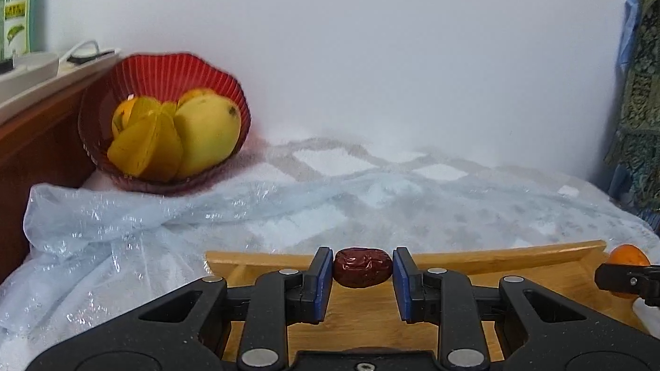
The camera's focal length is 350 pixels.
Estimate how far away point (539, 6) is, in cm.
51.1
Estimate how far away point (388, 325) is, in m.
0.221
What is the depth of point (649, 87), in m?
0.528
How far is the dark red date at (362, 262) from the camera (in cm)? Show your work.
Physical span ≈ 1.7 cm
Edge pixels: (362, 247), (362, 288)
Span in pixels = 288 − 247 = 41 px
Depth = focal length × physical span ÷ span in pixels = 350 × 1.7 ÷ 41 = 14.5 cm
